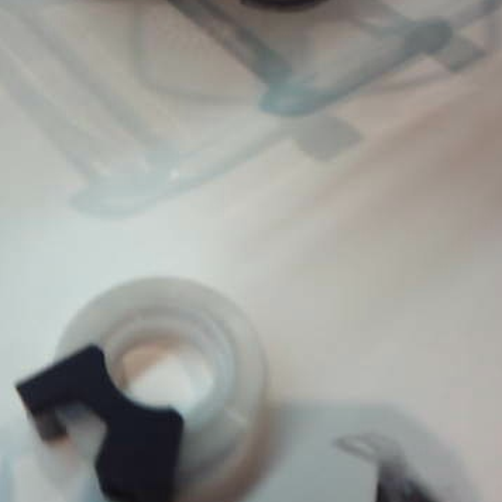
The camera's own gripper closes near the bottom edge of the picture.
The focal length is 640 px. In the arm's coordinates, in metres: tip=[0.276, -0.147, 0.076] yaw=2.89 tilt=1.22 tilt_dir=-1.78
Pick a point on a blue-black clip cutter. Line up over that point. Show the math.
Blue-black clip cutter: pixel (138, 453)
Going straight down, the gripper lands: below the image
Offset right in the image ≈ -0.004 m
Offset up in the image ≈ 0.017 m
Image right, in the arm's axes = (cos(yaw), sin(yaw)) = (cos(2.89), sin(2.89)) = (-0.969, 0.249)
Image up, in the arm's axes = (-sin(yaw), cos(yaw)) = (-0.249, -0.969)
Move = offset right · image right + offset up · image up = -0.004 · (-0.969, 0.249) + 0.017 · (-0.249, -0.969) = (0.000, -0.017) m
Target = tip + move = (0.276, -0.147) + (0.000, -0.017) = (0.276, -0.164) m
Distance to move = √(0.000² + (-0.017)²) = 0.017 m
Lined up already (within 0.02 m)? 0.017 < 0.02, so yes
